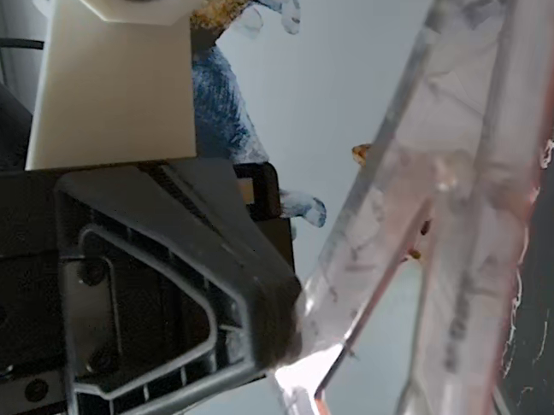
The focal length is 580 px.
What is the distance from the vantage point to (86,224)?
170 millimetres

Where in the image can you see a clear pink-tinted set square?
(467, 193)

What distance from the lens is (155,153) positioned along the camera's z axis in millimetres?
179

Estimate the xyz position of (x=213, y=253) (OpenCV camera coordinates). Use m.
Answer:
(-0.013, 0.009, 0.135)

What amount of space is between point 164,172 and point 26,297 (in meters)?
0.051

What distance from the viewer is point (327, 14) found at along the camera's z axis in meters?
0.515

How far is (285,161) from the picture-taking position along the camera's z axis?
575 millimetres

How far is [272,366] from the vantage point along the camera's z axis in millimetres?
122

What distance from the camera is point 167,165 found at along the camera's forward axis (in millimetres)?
174

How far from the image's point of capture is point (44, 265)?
0.179 m

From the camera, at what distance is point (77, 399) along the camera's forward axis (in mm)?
172

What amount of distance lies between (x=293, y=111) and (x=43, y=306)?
400 millimetres

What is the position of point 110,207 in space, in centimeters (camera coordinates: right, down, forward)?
(-4.0, 0.0, 15.5)
